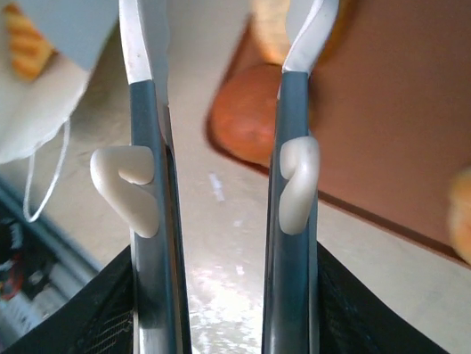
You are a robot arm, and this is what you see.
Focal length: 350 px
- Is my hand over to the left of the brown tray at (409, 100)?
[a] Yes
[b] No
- [a] Yes
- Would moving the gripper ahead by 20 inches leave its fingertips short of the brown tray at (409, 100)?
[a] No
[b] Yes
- [a] No
